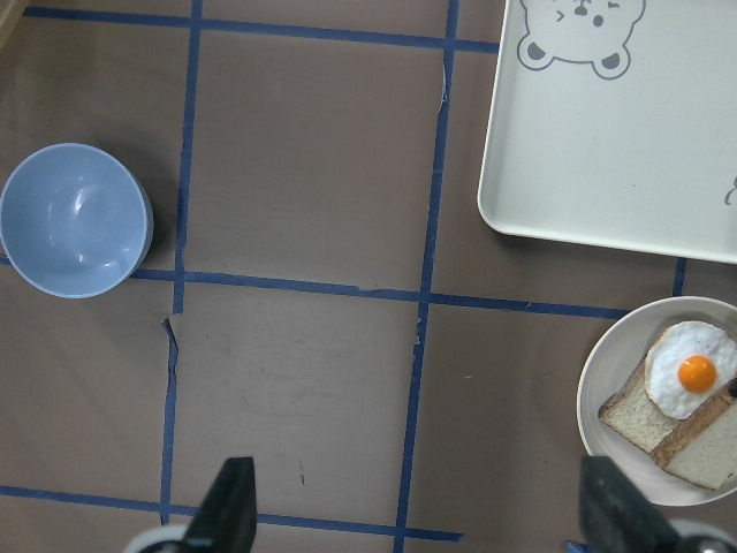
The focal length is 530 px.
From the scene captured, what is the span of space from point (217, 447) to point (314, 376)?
0.405ft

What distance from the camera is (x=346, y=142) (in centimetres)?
50.9

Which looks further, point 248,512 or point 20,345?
point 20,345

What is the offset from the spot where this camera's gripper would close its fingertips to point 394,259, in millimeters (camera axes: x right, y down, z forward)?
(9, -76, 355)

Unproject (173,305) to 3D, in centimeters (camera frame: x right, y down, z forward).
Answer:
(-19.6, 2.7, 52.6)

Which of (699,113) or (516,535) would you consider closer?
(699,113)

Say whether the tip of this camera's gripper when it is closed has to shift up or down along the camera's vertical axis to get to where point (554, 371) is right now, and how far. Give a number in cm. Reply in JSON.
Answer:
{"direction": "down", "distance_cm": 3.3}

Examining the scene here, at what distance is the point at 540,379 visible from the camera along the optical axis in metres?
0.520

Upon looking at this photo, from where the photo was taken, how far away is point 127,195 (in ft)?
1.644

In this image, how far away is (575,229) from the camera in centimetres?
50.6

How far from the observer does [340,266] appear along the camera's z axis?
518 millimetres

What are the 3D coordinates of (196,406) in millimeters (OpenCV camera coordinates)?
(-175, 127, 533)

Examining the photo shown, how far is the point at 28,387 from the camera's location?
538 millimetres

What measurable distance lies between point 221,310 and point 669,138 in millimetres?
456

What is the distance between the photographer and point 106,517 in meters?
0.545

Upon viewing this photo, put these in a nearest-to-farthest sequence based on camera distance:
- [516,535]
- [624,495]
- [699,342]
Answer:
[624,495]
[699,342]
[516,535]

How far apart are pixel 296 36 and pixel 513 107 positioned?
8.44 inches

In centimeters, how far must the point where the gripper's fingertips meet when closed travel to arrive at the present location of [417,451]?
38.7

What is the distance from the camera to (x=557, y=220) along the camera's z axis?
1.658ft

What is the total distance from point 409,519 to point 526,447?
0.450 feet

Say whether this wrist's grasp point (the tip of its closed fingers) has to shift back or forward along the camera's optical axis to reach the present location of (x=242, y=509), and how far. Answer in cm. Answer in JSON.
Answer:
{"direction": "back", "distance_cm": 2.8}

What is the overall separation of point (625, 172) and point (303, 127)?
0.307 m

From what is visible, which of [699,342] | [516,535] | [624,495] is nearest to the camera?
[624,495]

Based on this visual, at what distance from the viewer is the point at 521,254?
51.1 centimetres

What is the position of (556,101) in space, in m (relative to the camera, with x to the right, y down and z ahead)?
(0.173, -0.165, 0.498)

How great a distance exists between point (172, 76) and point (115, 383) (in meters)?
0.305

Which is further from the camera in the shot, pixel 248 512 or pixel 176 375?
pixel 176 375
